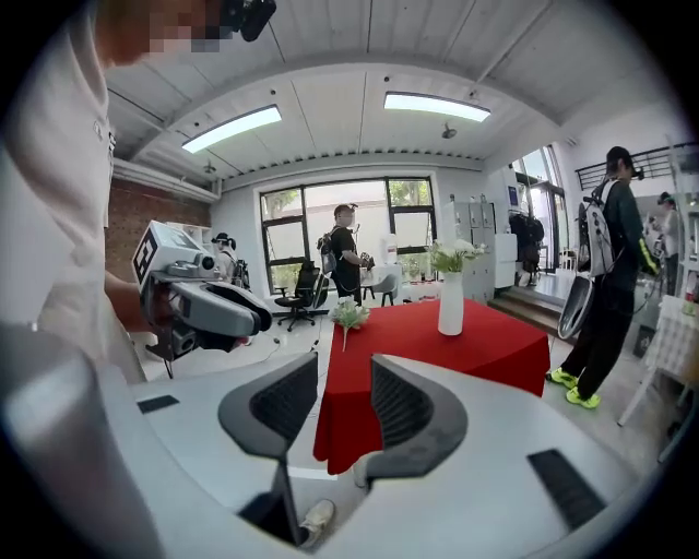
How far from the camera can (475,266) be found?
2498 millimetres

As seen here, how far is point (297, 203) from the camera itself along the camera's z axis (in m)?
3.165

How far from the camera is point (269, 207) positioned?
3204 mm

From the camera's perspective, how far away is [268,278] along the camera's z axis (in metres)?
3.360

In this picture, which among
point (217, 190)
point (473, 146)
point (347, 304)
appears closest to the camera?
point (347, 304)

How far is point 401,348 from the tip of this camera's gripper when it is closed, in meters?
0.495

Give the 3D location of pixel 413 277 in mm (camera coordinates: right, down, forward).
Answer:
(1456, 58, 3457)

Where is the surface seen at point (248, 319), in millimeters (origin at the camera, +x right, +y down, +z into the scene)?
(-96, 43, 145)

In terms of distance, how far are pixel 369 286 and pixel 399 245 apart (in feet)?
4.611

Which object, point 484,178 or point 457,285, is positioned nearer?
point 457,285

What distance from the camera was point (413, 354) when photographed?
47.7 cm

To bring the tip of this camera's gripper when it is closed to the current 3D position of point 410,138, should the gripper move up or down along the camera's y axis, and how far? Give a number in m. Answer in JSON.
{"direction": "up", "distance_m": 2.268}

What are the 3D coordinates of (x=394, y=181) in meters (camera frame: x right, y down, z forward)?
(0.992, -1.925, 3.069)

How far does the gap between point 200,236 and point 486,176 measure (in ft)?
19.404

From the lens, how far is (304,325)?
2655 mm

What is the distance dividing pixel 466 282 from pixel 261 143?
4029mm

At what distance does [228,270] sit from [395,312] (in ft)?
6.711

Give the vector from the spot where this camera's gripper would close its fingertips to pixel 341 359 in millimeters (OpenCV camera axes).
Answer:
(-10, 219, 390)

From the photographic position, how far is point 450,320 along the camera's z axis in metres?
0.534

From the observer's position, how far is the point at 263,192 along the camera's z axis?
3.114 m

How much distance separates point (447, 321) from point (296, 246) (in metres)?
3.194

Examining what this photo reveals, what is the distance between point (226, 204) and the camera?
113.26 inches

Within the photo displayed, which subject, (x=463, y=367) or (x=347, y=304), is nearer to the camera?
(x=463, y=367)

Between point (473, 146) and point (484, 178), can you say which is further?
point (484, 178)

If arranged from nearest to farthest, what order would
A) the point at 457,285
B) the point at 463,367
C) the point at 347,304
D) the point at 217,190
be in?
the point at 463,367
the point at 457,285
the point at 347,304
the point at 217,190

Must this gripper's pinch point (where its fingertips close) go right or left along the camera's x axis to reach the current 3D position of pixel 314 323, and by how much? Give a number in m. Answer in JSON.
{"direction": "left", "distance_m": 0.535}

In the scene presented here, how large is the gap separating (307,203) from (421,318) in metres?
3.178
